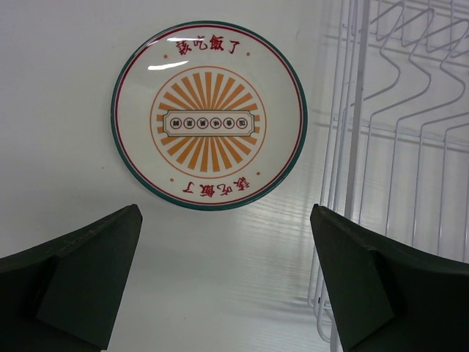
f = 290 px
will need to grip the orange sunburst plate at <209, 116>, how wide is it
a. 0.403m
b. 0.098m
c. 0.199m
c

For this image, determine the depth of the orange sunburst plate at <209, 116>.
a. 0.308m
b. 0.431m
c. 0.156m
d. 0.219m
a

